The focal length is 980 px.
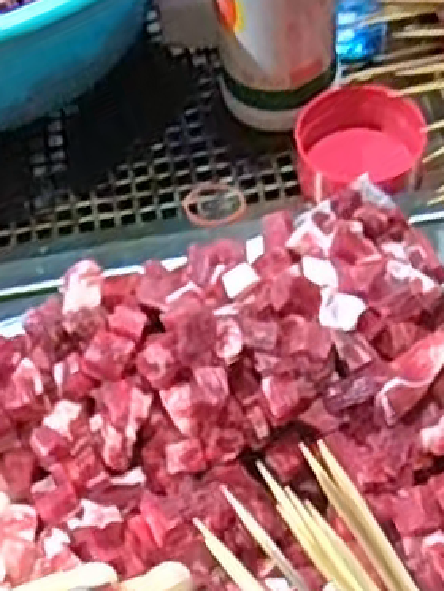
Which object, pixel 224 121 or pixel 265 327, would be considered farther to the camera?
pixel 224 121

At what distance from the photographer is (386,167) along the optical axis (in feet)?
1.72

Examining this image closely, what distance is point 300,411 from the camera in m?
0.37

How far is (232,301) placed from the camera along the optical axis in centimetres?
39.5

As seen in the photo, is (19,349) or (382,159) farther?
(382,159)

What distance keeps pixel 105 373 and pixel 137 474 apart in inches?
1.68

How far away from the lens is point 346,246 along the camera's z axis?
0.42 m

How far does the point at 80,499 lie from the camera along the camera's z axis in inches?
15.33

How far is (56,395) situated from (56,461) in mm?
27

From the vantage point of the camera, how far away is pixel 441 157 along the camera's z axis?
526 millimetres

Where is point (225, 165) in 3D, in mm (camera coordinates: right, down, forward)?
(2, -69, 540)

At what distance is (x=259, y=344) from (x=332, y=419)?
0.130ft

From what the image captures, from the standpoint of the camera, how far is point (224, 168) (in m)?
0.54

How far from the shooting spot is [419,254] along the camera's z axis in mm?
439

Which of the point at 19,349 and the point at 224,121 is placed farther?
the point at 224,121

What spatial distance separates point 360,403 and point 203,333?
0.214 ft

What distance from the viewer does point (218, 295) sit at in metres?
0.40

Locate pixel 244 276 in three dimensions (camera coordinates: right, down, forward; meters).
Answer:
(0.009, -0.007, 0.398)

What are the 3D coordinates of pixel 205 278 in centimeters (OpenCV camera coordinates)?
(-0.7, -0.7, 40.7)

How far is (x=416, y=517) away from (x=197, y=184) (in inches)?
9.35

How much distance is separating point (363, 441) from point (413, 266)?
0.09m
